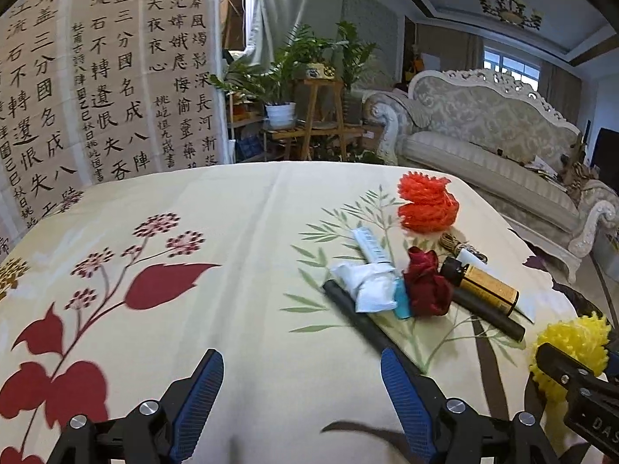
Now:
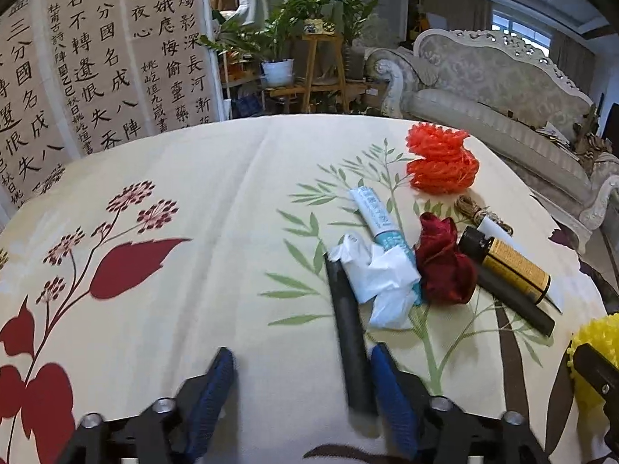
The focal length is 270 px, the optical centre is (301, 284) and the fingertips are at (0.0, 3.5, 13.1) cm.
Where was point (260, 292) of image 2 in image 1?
[281, 308]
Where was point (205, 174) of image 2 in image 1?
[225, 212]
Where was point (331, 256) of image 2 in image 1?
[337, 281]
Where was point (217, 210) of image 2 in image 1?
[240, 243]
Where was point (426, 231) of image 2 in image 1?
[412, 261]
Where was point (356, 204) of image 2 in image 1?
[356, 241]
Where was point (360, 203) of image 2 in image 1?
[359, 241]
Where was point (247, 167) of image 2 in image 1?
[263, 207]
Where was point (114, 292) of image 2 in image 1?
[150, 304]
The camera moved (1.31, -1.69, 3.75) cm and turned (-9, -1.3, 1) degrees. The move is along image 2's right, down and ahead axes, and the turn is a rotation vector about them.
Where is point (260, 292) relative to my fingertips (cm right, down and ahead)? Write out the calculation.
Same point in image 1: (281, 308)
Lens distortion: small
With the camera's turn undone = (281, 308) rotated by (9, 1.3, -1) degrees = (287, 266)
Shift in x = 287 − 260 = 27 px
Pixels from centre = 287 − 301 = -14 px
Depth = (focal length × move right − pixels from centre × move ahead) / shift = (270 × 1.31 − (-14) × 3.75) / 27 = (353.7 − (-52.5)) / 27 = 406.2 / 27 = 15.0 cm
Right of the camera = (x − centre x) × depth / focal length = (260 − 301) × 15.0 / 270 = -2.3 cm
Down from the camera = (y − centre y) × depth / focal length = (292 − 284) × 15.0 / 270 = 0.4 cm
Offset = (right, down, depth) − fingertips = (-2.3, 0.4, 15.0) − (0.0, 3.5, 13.1) = (-2.3, -3.1, 1.9) cm
Would closing now pinch that exact spot? no
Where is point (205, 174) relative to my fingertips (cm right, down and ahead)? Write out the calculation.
Same point in image 1: (225, 212)
Lens distortion: too large to triangulate
Depth by eye ≈ 23.3 cm
Right of the camera ≈ -9.3 cm
Down from the camera ≈ -10.7 cm
Offset = (right, down, depth) − fingertips = (-9.3, -10.7, 23.3) − (0.0, 3.5, 13.1) = (-9.3, -14.2, 10.2) cm
Would closing now pinch that exact spot? no
